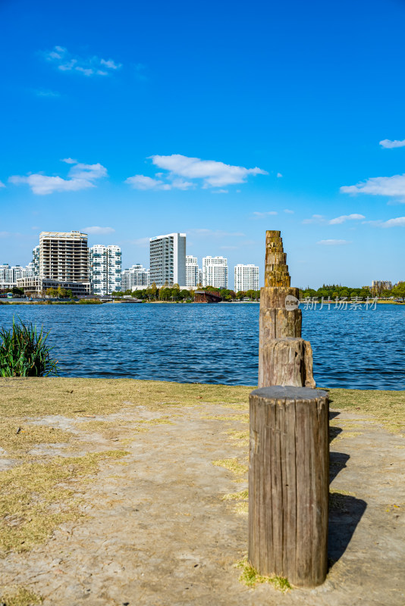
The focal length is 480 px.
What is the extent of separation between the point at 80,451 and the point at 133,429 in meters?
1.38

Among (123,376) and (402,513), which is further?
(123,376)

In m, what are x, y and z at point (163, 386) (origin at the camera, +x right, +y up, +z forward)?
(-1.03, -2.21, 12.69)

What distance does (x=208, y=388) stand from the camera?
12797 millimetres

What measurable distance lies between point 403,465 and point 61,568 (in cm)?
418

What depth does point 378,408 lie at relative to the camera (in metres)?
9.72

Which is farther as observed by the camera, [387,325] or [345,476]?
[387,325]

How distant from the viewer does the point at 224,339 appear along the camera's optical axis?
4031 cm

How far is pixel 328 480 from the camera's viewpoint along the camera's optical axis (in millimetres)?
3359

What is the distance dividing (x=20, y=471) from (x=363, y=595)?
13.0ft

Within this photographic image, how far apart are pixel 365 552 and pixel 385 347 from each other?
33955mm

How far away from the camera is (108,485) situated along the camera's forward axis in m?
5.27

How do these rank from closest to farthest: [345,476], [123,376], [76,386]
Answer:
1. [345,476]
2. [76,386]
3. [123,376]

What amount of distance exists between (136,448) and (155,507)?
6.83 feet

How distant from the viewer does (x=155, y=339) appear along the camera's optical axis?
136 ft

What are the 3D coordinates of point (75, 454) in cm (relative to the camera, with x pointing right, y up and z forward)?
(-168, -201, 635)

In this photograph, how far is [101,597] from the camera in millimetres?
3270

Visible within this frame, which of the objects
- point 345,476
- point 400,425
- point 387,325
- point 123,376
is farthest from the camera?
point 387,325

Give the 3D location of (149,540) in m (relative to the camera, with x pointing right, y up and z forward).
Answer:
(-0.44, -2.00, 4.05)

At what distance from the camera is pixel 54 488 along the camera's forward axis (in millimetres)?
5125

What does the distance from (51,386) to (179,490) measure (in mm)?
7578

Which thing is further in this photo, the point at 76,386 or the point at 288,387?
the point at 76,386

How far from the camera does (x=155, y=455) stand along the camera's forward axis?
6359 mm
